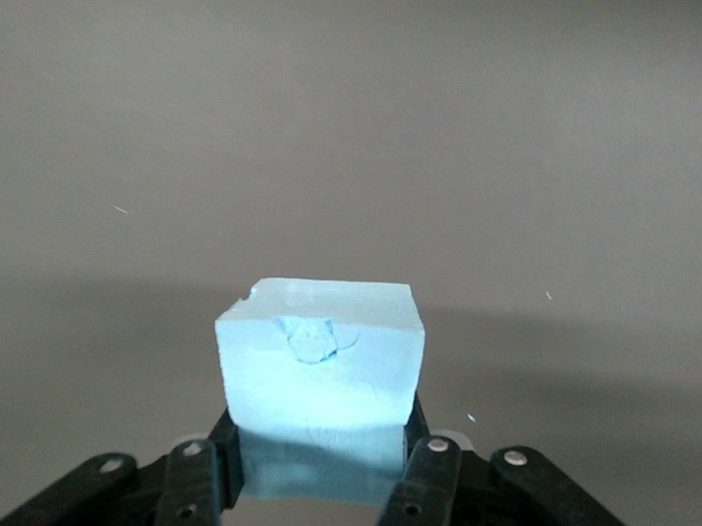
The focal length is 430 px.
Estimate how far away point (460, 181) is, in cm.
39.9
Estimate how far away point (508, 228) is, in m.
0.406
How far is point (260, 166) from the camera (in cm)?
40.2
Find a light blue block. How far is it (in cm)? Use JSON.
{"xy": [320, 356], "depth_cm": 11.8}
